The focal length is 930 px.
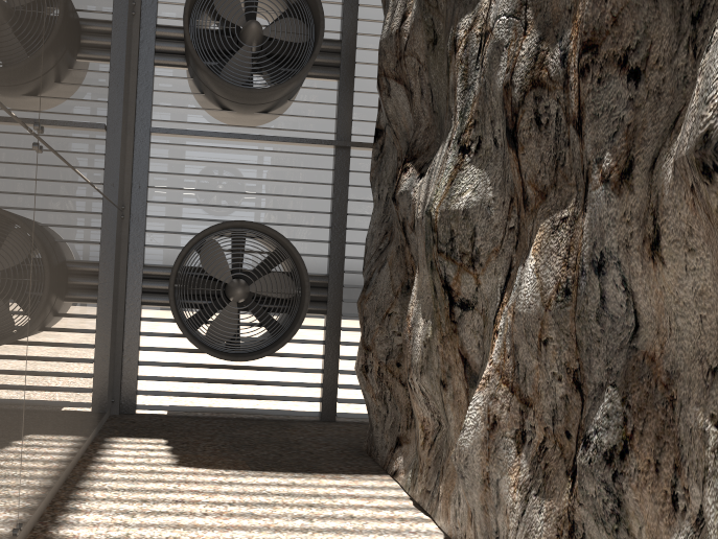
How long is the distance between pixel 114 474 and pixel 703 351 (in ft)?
18.8

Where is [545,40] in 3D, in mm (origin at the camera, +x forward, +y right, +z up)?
(5408, 1059, 1310)

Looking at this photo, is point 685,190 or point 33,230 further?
point 33,230

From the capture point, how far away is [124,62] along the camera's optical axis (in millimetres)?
10621

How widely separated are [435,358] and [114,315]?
17.2ft

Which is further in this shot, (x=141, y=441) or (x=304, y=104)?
(x=304, y=104)

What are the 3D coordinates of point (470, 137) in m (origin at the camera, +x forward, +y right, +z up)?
(6.48, 0.77, 0.91)

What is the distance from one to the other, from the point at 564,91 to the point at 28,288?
3246 mm

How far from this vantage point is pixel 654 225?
3.87 m

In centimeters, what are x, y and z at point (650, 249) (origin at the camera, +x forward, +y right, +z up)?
(390, 120, 8)

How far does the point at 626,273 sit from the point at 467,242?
216 centimetres

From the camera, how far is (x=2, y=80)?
175 inches

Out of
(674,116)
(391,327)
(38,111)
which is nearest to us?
(674,116)

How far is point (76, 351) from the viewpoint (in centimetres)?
767

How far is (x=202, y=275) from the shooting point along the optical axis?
11690 millimetres

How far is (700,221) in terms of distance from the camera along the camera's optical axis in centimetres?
350

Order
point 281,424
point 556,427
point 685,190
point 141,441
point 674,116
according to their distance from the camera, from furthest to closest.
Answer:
point 281,424, point 141,441, point 556,427, point 674,116, point 685,190

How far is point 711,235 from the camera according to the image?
340cm

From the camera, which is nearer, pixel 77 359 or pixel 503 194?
pixel 503 194

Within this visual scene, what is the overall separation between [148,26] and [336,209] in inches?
130

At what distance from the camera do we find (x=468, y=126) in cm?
652

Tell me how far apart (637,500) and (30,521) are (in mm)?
3958

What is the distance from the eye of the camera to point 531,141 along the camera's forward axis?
5.42 meters
